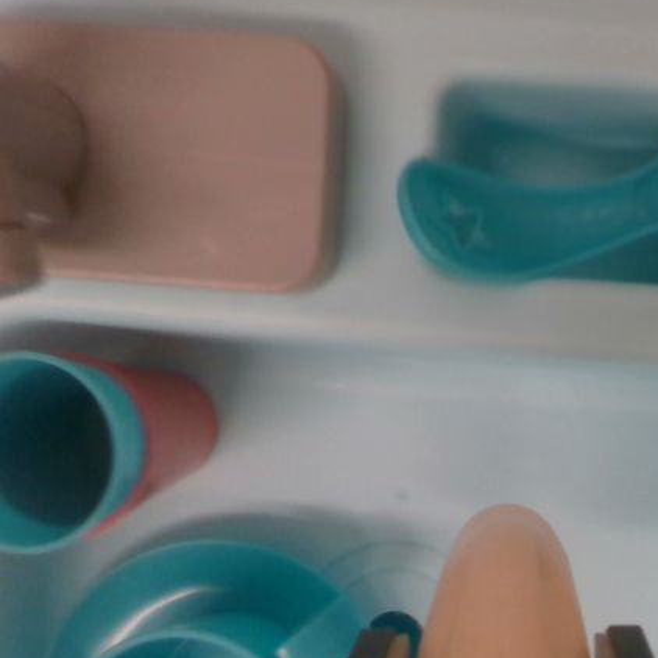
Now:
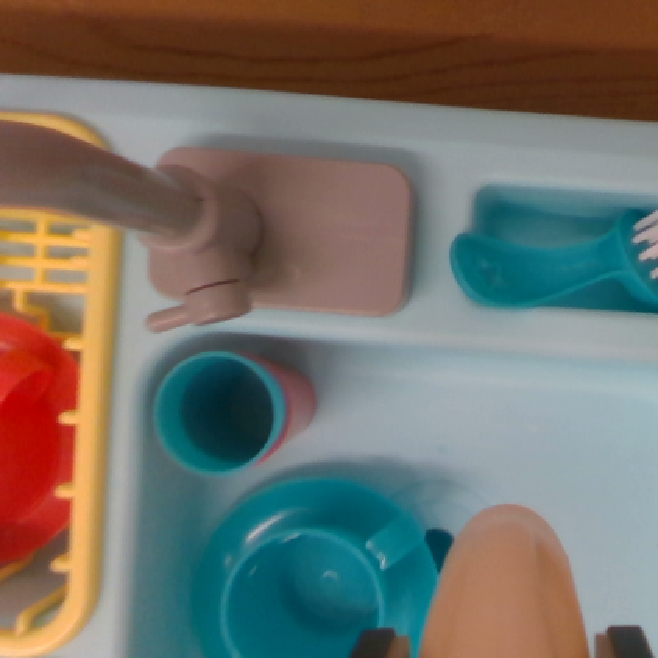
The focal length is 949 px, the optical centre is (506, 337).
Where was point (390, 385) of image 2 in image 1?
[326, 402]
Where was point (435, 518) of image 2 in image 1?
[393, 595]
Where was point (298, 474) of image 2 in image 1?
[192, 533]
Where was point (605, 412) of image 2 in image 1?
[642, 440]
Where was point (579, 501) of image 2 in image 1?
[603, 570]
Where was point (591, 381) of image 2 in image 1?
[621, 394]
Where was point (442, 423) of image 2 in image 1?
[402, 456]
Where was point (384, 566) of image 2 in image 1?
out of view
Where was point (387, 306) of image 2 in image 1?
[294, 275]
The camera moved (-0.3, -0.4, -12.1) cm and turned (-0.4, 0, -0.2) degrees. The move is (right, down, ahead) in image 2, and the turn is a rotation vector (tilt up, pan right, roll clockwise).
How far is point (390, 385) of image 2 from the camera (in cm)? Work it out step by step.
In image 1: (326, 402)
Lens distortion: small
With the camera's turn undone = (326, 402) rotated by (0.4, 0, 0.2) degrees = (326, 395)
Shift in x = 326 - 390 = -64 px
Pixels from centre = 326 - 506 = -180 px
Depth = (focal length · move right - pixels from centre · move ahead) / shift = (949 · (-0.3) - (-180) · (-12.1)) / (-64) = (-284.7 - 2178) / (-64) = -2462.7 / (-64) = 38.5 cm
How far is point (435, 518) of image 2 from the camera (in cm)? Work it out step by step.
In image 1: (393, 595)
Lens distortion: small
With the camera's turn undone = (393, 595) rotated by (0.4, 0, 0.2) degrees = (392, 588)
Shift in y = 588 - 518 = 70 px
Pixels from centre = 588 - 337 = 251 px
Depth = (focal length · move down - pixels from centre · move ahead) / shift = (949 · (-0.4) - 251 · (-12.1)) / 70 = (-379.6 - (-3037.1)) / 70 = 2657.5 / 70 = 38.0 cm
